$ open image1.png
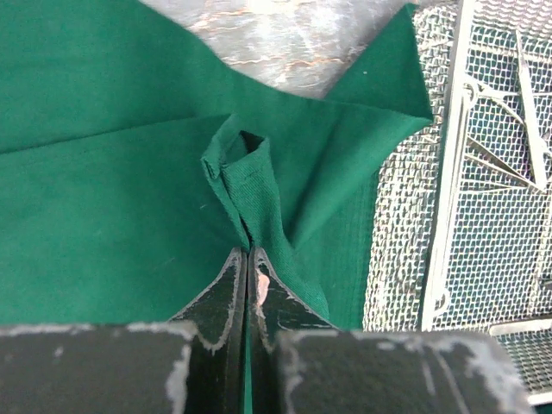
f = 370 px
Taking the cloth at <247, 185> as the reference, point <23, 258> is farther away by 4.1 cm.
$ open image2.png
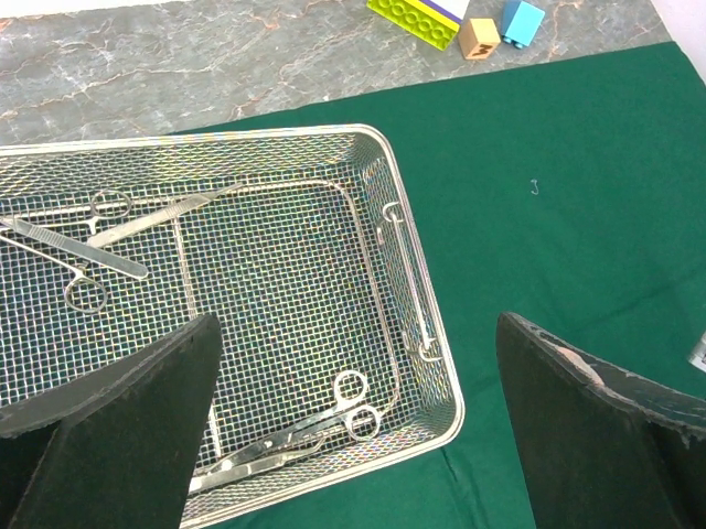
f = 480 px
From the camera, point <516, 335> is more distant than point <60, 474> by 5.7 cm.
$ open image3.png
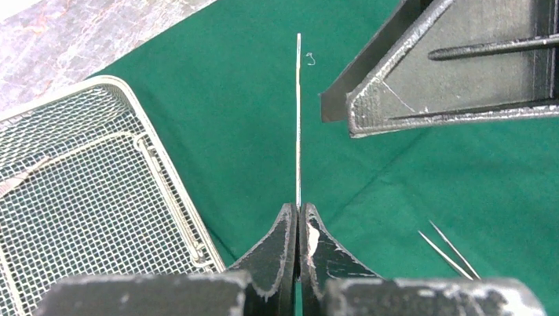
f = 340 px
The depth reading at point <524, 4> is 10.9 cm.
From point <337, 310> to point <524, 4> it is 12.7 cm.
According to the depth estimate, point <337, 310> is 3.3 cm from the camera.
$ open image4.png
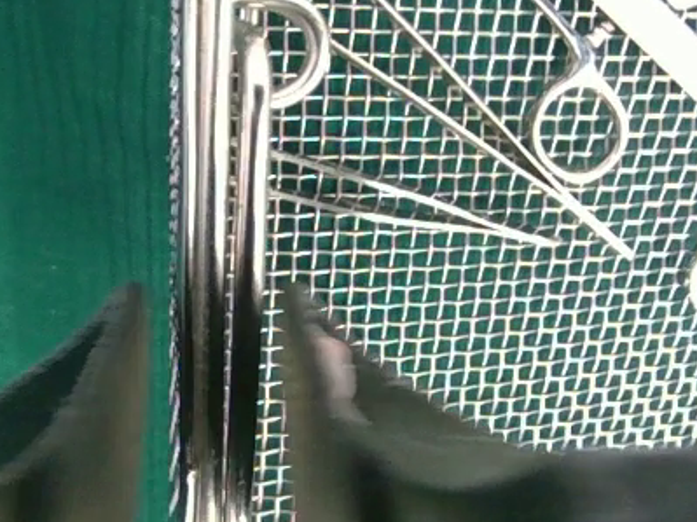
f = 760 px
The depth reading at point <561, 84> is 19.1 cm.
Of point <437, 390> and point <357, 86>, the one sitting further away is point <437, 390>.
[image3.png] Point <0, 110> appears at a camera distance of 37.4 cm.
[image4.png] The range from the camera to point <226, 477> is 12.1 cm.
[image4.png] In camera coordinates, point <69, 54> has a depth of 15.4 cm.
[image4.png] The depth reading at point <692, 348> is 23.8 cm.
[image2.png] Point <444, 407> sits 35.8 cm from the camera.
